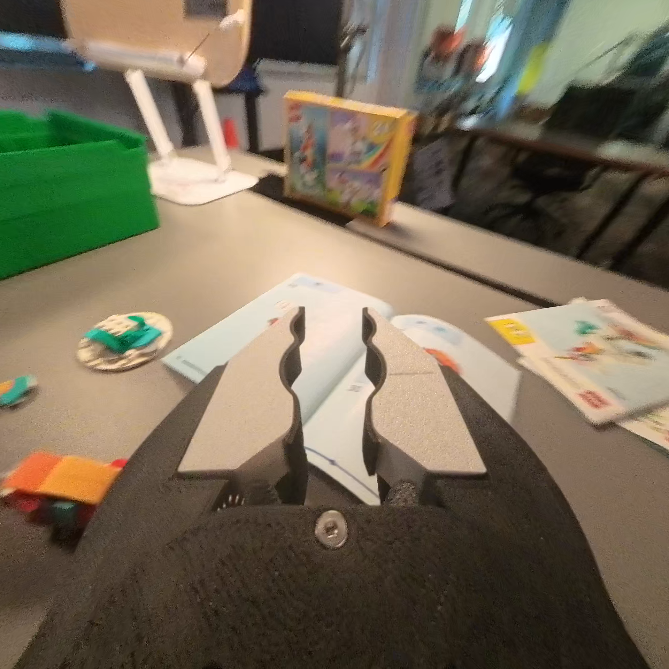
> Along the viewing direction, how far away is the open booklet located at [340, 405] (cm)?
The depth is 19.6 centimetres.
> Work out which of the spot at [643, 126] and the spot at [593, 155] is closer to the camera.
The spot at [593, 155] is in front.
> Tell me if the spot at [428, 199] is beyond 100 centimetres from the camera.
Yes
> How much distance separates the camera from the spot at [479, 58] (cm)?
It's about 437.0 centimetres away.
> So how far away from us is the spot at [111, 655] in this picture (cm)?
Approximately 3.8 centimetres.
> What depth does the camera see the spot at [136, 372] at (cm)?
About 21.4 centimetres.
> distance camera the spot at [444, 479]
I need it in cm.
It's 6.2 centimetres away.
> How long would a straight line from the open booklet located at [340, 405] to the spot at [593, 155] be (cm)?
Somewhere around 211.1 centimetres.
